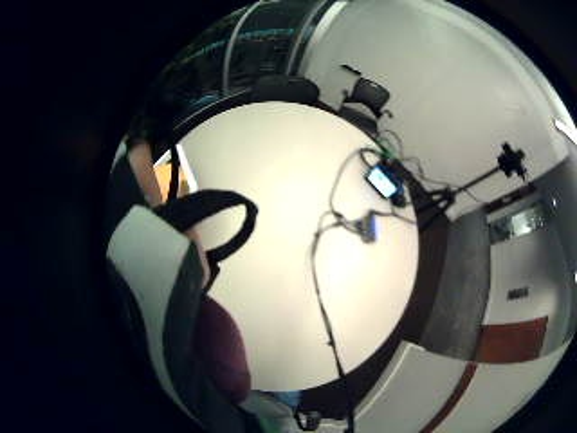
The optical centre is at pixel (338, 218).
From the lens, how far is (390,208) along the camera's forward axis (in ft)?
1.365
